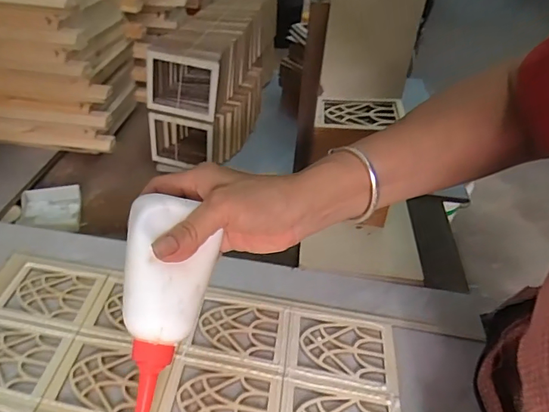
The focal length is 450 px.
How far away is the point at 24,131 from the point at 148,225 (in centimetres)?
40.8

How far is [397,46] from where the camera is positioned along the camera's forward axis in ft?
1.56

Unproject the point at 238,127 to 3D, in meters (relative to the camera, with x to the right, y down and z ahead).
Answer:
(-0.052, -0.105, 0.614)

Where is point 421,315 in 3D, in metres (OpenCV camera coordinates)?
(0.128, 0.099, 0.421)

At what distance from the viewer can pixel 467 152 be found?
0.35m

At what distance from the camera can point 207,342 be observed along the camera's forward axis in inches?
14.39

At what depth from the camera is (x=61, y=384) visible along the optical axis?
1.040 ft

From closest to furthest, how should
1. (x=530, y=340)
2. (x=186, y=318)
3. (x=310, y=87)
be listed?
(x=530, y=340) < (x=186, y=318) < (x=310, y=87)

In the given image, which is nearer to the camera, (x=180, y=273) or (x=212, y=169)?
(x=180, y=273)

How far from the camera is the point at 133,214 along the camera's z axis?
0.30 meters

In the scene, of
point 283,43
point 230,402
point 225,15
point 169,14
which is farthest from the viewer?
point 283,43

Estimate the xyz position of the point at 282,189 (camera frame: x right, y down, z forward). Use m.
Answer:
(0.004, -0.011, 0.311)

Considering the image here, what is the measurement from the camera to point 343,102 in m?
0.49

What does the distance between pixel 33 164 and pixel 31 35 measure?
17.4 centimetres

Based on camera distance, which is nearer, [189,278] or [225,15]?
[189,278]

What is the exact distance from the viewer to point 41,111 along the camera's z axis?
569 mm

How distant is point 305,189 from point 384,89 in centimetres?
23.1

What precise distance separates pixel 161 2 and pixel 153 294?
67.6cm

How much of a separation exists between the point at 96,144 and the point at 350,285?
383 millimetres

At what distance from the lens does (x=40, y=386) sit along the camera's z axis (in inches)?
12.30

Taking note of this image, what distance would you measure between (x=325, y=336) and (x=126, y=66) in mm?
511

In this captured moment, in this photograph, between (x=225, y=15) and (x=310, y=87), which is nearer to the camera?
(x=310, y=87)

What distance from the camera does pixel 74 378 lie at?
32.2cm
